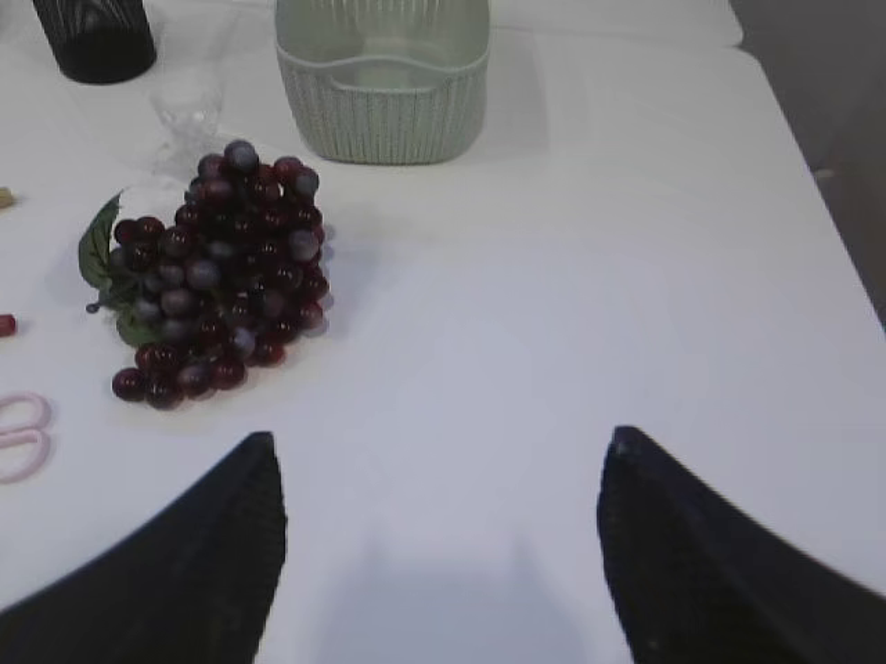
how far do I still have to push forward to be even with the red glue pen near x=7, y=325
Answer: Looks like 10.5 inches.
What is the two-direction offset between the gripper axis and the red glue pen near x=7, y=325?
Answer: Shift 9.7 inches to the left and 4.0 inches down.
